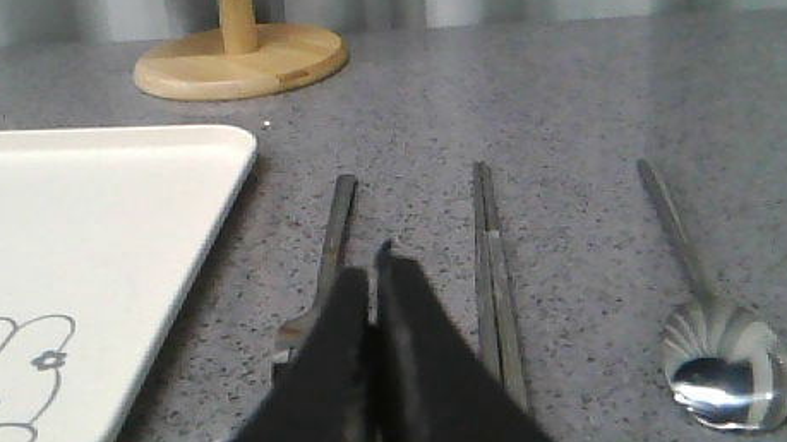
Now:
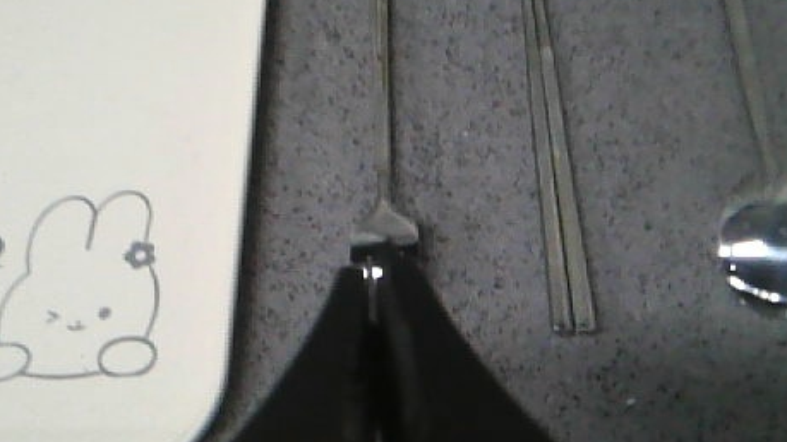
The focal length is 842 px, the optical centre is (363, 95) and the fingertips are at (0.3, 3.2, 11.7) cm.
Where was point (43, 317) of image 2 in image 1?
out of view
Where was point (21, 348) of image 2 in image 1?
out of view
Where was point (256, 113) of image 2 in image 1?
[202, 264]
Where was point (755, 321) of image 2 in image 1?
[707, 435]
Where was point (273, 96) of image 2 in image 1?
[225, 259]
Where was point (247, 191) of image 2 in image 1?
[177, 317]
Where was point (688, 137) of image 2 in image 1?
[630, 298]
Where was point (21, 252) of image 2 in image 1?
out of view
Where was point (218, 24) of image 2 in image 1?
[187, 211]
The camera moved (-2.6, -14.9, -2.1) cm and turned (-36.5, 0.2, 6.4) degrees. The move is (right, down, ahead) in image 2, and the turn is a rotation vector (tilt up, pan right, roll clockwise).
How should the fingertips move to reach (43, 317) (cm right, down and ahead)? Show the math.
Match in image 1: out of view, so can't triangulate
Depth ≈ 30.7 cm
Right of the camera ≈ -11.5 cm
Down from the camera ≈ 8.1 cm
Offset = (right, down, depth) − fingertips = (-11.5, 8.1, 30.7) − (0.3, 3.2, 11.7) = (-11.8, 4.9, 19.0) cm
Between the fingers? no
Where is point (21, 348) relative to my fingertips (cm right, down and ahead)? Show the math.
Match in image 1: out of view, so can't triangulate
Depth ≈ 30.2 cm
Right of the camera ≈ -12.1 cm
Down from the camera ≈ 9.0 cm
Offset = (right, down, depth) − fingertips = (-12.1, 9.0, 30.2) − (0.3, 3.2, 11.7) = (-12.4, 5.8, 18.5) cm
Between the fingers? no
